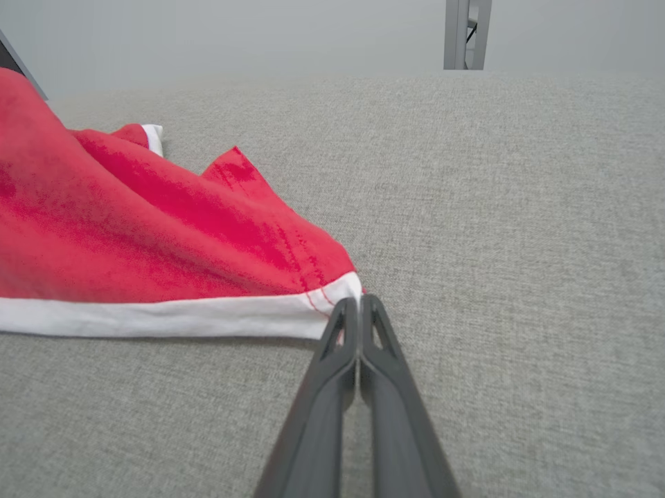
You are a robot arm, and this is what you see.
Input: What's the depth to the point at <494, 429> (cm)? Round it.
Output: Approximately 9 cm
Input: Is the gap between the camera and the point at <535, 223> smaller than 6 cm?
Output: No
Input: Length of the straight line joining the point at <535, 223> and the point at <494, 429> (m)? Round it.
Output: Approximately 0.09 m
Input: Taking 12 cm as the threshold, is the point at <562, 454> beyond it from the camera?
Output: No
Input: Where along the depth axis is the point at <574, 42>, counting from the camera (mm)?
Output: Approximately 496 mm
